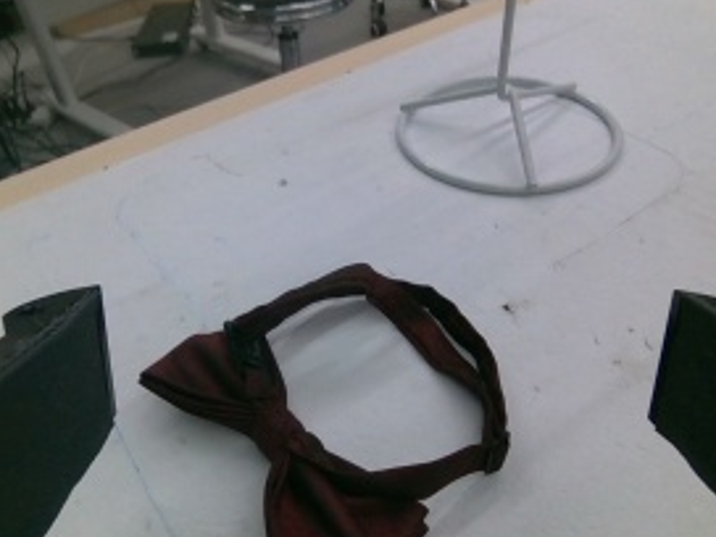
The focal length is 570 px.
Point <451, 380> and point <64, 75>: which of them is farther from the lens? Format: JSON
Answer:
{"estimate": "point <64, 75>"}
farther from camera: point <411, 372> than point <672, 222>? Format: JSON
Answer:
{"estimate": false}
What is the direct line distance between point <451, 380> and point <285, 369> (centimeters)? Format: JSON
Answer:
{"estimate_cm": 7.0}
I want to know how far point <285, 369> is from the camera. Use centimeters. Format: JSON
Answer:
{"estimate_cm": 24.5}
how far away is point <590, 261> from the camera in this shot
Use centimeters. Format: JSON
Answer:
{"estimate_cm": 28.6}
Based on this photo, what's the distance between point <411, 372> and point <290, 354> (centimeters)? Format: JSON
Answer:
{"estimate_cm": 5.3}
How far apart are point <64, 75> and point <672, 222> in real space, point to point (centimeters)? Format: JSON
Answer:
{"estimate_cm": 177.4}
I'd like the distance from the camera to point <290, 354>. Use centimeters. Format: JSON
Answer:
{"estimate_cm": 25.1}
